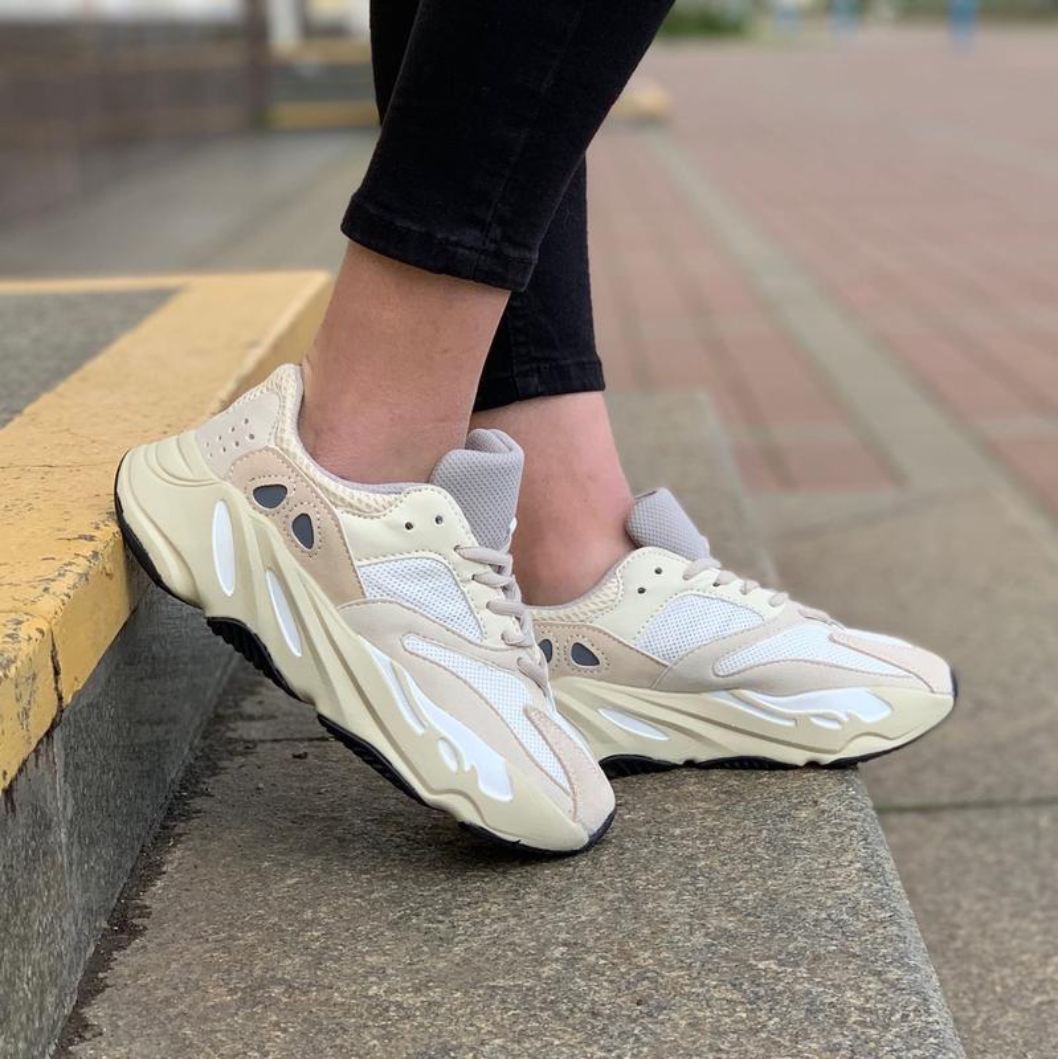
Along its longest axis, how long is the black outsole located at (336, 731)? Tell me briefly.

Estimated 259 millimetres.

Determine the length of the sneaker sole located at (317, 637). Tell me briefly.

Somewhere around 271 millimetres.

